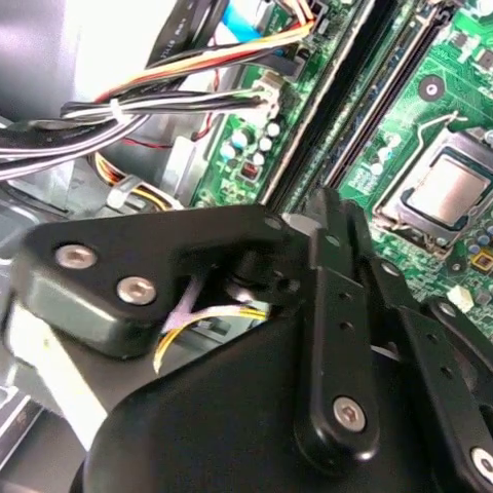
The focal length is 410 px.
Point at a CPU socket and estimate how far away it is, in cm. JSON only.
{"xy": [448, 184], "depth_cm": 20.9}
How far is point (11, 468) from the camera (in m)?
0.20
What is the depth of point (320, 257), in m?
0.11
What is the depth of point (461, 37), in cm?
17.6
